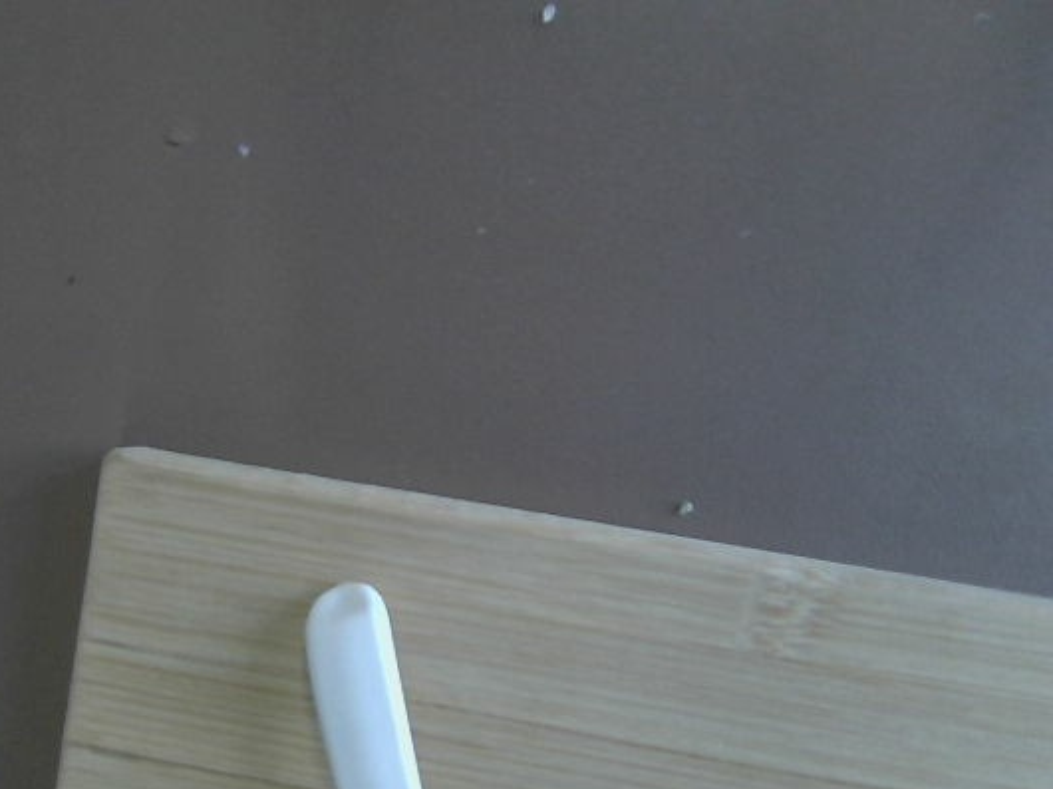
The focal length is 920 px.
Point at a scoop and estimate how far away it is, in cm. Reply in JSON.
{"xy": [358, 690], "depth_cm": 17.5}
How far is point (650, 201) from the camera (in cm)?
19.8
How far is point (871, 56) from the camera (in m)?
0.19
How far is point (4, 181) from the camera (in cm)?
20.8
